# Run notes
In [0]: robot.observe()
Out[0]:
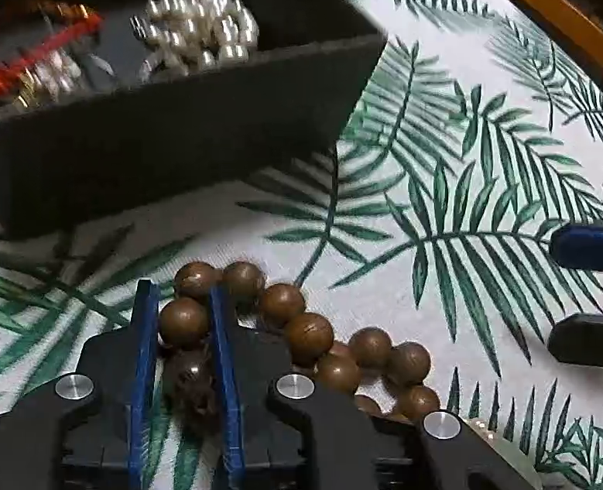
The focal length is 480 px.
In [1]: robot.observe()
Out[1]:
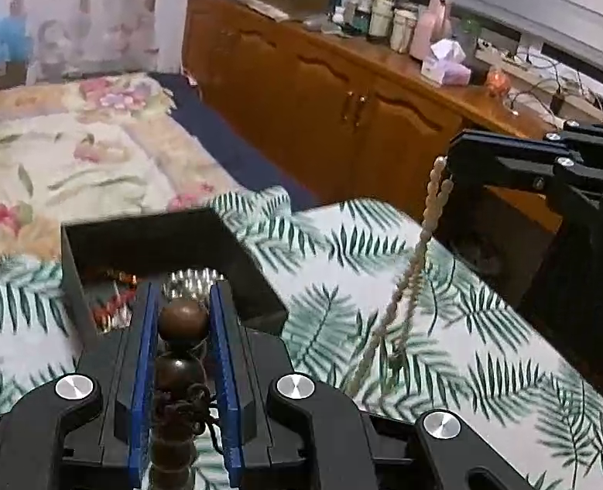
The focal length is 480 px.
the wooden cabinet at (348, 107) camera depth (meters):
1.570
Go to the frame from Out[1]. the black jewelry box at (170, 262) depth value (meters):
0.390
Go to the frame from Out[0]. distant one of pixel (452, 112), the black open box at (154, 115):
pixel (452, 112)
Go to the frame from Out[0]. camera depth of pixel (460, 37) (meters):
0.278
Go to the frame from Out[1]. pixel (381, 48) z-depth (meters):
1.649
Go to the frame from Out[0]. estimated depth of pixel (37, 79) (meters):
0.145
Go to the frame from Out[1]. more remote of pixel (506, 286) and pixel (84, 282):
pixel (506, 286)
